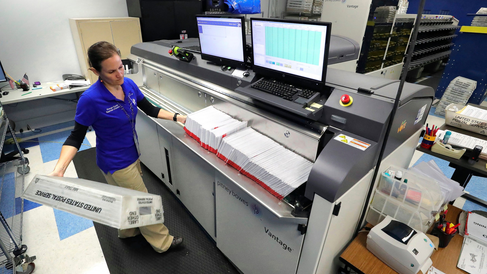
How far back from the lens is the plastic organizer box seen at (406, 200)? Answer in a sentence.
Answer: The estimated depth of the plastic organizer box seen at (406, 200) from the camera is 1656 mm.
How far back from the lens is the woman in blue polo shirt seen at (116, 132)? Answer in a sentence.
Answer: The estimated depth of the woman in blue polo shirt seen at (116, 132) from the camera is 1949 mm.
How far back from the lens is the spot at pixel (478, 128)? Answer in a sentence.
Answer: The estimated depth of the spot at pixel (478, 128) from the camera is 2598 mm.
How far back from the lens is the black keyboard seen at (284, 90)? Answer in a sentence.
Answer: The estimated depth of the black keyboard seen at (284, 90) from the camera is 1802 mm.
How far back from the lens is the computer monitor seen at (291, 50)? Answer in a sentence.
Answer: The estimated depth of the computer monitor seen at (291, 50) from the camera is 1683 mm.
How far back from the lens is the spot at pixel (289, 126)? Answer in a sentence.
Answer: The estimated depth of the spot at pixel (289, 126) from the camera is 1802 mm.
